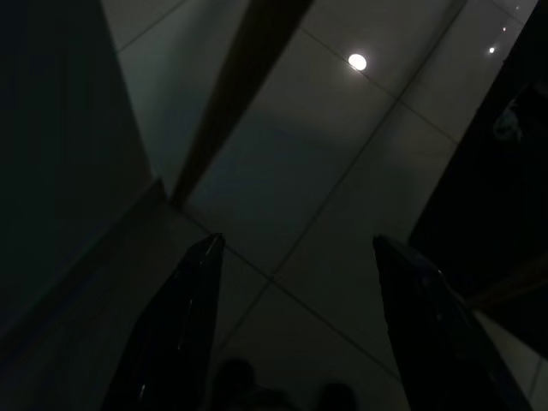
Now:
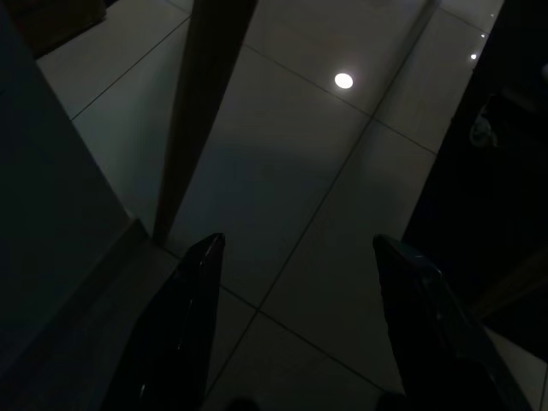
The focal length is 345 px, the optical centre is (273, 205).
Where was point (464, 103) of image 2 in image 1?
[491, 94]
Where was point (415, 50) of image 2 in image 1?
[447, 33]
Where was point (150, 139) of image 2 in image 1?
[171, 98]
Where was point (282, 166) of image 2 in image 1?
[304, 140]
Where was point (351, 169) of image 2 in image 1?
[373, 150]
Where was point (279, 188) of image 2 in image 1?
[300, 162]
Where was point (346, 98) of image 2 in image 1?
[372, 77]
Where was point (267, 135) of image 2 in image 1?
[291, 107]
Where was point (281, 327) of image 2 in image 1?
[292, 300]
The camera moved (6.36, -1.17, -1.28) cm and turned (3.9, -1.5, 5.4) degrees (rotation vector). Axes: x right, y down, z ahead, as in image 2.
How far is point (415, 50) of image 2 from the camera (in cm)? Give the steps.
Same point in image 1: (447, 33)
Lens distortion: small
Without the rotation = (447, 33) rotated by (-3.9, 1.5, -5.4) degrees = (437, 44)
Shift in x = 437 - 415 = 22 px
Pixels from centre = 437 - 273 = 164 px
Depth = (focal length × move right - pixels from centre × move ahead) / shift = (345 × 6.36 - 164 × (-1.28)) / 22 = (2194.2 - (-209.92)) / 22 = 2404.12 / 22 = 109.3 cm
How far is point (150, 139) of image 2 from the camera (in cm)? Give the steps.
Same point in image 1: (171, 98)
Lens distortion: small
Without the rotation = (171, 98) rotated by (-3.9, 1.5, -5.4) degrees = (174, 133)
Shift in x = 174 - 150 = 24 px
Pixels from centre = 174 - 273 = -99 px
Depth = (focal length × move right - pixels from centre × move ahead) / shift = (345 × 6.36 - (-99) × (-1.28)) / 24 = (2194.2 - 126.72) / 24 = 2067.48 / 24 = 86.1 cm
